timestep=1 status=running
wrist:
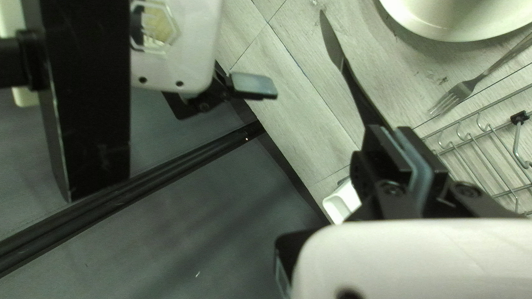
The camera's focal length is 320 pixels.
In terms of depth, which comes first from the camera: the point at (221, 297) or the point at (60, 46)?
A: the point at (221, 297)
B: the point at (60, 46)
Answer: B
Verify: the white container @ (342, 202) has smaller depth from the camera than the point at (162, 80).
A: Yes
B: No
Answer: B
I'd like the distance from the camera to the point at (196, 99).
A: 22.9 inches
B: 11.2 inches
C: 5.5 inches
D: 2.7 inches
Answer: B
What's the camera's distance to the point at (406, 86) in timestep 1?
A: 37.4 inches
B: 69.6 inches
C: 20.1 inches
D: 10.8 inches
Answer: C
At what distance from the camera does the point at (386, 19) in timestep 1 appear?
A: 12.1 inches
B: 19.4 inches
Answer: B
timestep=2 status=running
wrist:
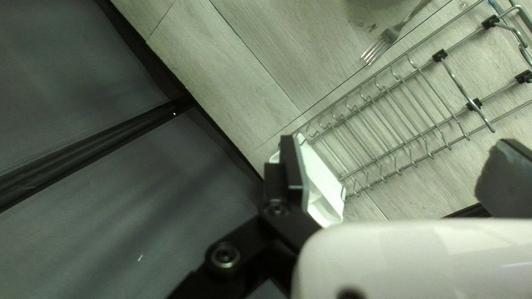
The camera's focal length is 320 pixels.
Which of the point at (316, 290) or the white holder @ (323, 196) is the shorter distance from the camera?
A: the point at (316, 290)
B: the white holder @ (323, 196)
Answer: A
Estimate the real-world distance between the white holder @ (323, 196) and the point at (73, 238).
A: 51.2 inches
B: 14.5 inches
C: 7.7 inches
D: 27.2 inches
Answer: B
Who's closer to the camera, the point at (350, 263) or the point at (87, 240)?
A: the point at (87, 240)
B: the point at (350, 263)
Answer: B
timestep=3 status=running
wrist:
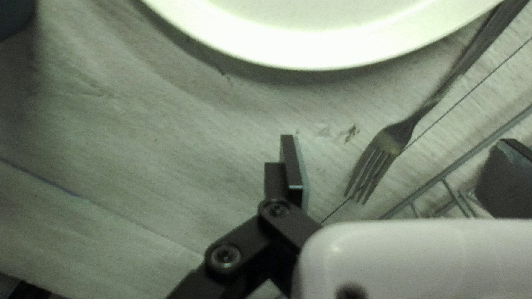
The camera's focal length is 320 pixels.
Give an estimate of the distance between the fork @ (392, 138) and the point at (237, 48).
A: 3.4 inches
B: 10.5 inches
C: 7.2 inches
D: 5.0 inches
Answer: D
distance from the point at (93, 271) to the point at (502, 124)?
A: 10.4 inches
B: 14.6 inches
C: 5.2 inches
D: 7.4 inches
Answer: B
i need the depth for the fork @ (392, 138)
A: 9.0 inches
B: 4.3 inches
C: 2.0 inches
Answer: A
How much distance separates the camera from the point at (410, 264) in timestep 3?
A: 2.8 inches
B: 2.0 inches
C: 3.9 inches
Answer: A
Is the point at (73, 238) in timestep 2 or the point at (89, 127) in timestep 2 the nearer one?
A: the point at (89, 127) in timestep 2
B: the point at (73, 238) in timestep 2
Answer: B
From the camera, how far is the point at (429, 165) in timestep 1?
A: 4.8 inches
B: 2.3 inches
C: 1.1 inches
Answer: A
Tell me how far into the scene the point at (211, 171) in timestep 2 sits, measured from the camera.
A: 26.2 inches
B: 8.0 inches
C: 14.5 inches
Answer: A
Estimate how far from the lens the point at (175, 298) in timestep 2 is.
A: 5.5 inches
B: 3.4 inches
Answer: B
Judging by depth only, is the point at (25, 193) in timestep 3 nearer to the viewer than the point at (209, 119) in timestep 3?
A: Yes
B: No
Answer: B
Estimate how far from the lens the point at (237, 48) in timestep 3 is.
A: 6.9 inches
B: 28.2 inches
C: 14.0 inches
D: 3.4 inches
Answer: A
